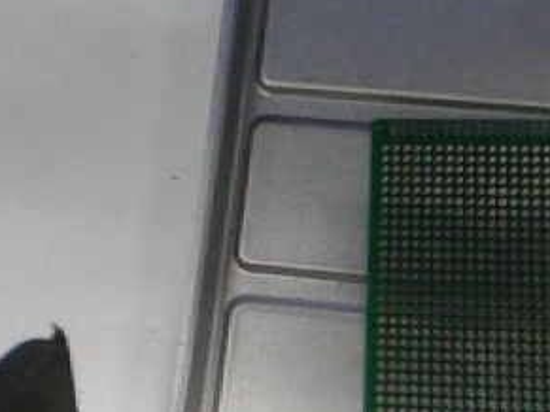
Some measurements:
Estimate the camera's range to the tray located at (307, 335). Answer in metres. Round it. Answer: About 0.22 metres.
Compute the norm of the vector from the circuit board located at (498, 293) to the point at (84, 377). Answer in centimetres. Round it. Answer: Approximately 10 centimetres.
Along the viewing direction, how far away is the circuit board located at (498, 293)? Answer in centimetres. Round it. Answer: Looks like 22 centimetres.
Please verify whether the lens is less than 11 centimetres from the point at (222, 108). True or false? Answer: false
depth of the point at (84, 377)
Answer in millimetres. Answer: 234 millimetres or so.
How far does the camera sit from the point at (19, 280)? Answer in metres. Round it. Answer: The depth is 0.24 metres.
